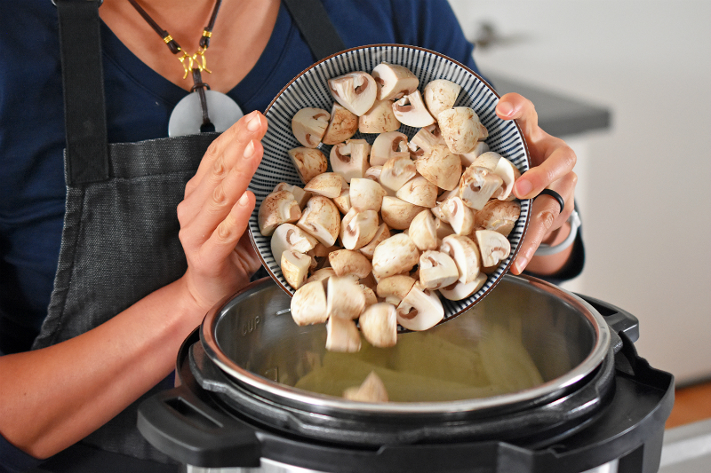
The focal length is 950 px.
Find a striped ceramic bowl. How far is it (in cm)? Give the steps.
Position in the image: (321, 98)
Opposite edges: (262, 140), (521, 135)
Size in the image = √((521 − 262)² + (140 − 135)²) = 259 px
Physical size ≈ 16.3 cm
Distance from the camera = focal length × physical size ÷ size in the image = 950 × 16.3 ÷ 259 = 59.8 cm
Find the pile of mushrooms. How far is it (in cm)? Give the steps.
Position in the image: (388, 208)
Opposite edges: (338, 350), (434, 81)
Size in the image = √((434 − 338)² + (350 − 81)²) = 286 px
Physical size ≈ 17.8 cm
Distance from the camera = focal length × physical size ÷ size in the image = 950 × 17.8 ÷ 286 = 59.1 cm
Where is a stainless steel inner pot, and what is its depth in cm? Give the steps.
Position in the image: (431, 360)
Opposite edges: (211, 357), (609, 346)
Size in the image = √((609 − 211)² + (357 − 346)²) = 398 px
Physical size ≈ 25.7 cm
Distance from the camera = focal length × physical size ÷ size in the image = 950 × 25.7 ÷ 398 = 61.3 cm
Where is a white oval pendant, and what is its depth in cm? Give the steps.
Position in the image: (194, 114)
Opposite edges: (168, 122), (238, 106)
Size in the image = √((238 − 168)² + (122 − 106)²) = 72 px
Physical size ≈ 5.2 cm
Distance from the camera = focal length × physical size ÷ size in the image = 950 × 5.2 ÷ 72 = 68.6 cm
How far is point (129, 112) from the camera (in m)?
0.673
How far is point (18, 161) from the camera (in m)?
0.645
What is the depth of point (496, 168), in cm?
58.2
